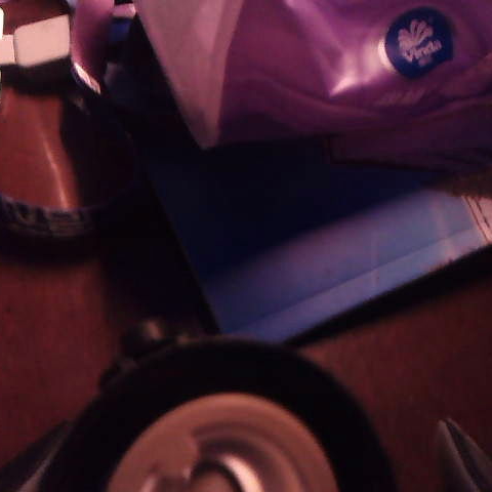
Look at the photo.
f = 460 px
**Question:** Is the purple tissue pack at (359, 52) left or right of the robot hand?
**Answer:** Right

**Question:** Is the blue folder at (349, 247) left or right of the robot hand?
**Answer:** Right

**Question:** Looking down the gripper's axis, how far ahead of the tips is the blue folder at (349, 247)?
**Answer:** 6.9 centimetres

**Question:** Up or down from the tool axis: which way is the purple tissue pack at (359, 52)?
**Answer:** Up

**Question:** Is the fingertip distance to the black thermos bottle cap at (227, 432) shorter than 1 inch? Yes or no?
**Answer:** Yes

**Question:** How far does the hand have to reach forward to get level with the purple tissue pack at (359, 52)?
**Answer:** 8.5 centimetres

